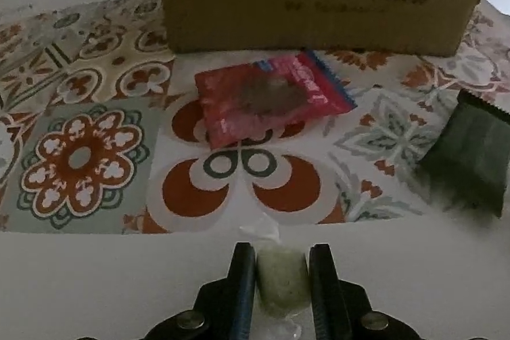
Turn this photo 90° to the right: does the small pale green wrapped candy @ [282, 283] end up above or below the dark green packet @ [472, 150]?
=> Above.
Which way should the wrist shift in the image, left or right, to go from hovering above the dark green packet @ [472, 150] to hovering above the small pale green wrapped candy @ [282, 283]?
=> Left.
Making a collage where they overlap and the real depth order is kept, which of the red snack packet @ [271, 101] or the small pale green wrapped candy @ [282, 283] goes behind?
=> The red snack packet.
